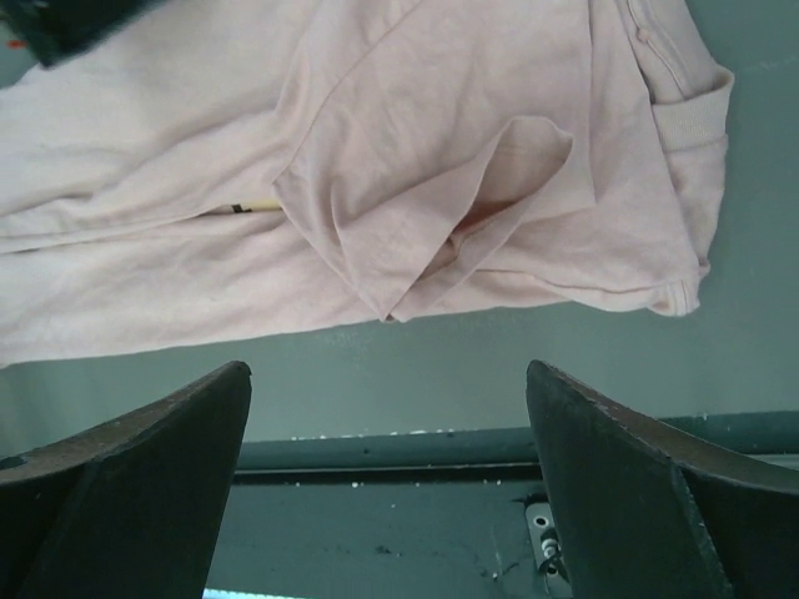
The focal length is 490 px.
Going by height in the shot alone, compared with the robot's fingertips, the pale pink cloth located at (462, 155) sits higher.
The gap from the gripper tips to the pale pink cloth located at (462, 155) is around 16.0 cm.
